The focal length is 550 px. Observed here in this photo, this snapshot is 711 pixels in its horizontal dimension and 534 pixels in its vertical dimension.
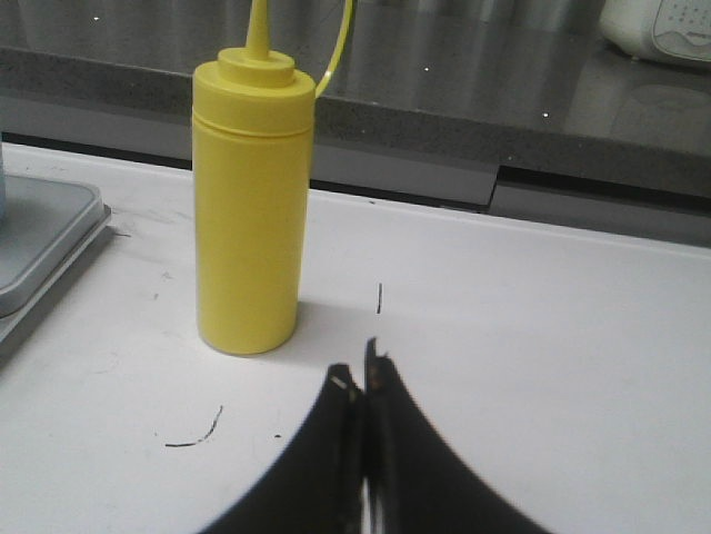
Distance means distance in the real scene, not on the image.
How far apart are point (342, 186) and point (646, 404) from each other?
0.326m

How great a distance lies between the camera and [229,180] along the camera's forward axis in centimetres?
26.9

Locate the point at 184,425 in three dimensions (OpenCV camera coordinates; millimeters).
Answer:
(-87, 89, 288)

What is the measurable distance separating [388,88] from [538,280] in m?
0.239

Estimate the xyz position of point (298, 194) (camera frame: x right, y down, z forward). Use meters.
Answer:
(-0.029, -0.033, 0.295)

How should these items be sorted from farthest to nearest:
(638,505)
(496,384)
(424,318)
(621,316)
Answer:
(621,316)
(424,318)
(496,384)
(638,505)

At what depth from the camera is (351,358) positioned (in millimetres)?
347

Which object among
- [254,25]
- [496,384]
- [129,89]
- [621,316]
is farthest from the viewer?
[129,89]

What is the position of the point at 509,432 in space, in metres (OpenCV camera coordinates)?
(0.090, 0.101, 0.315)

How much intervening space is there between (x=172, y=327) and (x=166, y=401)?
6.1 centimetres

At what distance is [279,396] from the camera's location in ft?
1.025

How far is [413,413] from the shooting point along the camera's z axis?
0.088 m

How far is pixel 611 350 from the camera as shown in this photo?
0.390 metres

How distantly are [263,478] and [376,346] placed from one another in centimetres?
28.1

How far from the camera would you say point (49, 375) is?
0.305 m

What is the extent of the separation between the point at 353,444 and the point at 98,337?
288 mm

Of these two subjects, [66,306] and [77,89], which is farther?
[77,89]

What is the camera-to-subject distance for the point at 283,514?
0.065 metres

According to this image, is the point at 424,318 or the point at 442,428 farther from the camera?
the point at 424,318

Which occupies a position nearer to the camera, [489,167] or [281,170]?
[281,170]

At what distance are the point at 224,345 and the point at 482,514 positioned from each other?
277 millimetres

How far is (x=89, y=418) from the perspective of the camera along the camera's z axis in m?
0.284

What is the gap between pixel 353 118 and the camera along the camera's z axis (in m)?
0.502
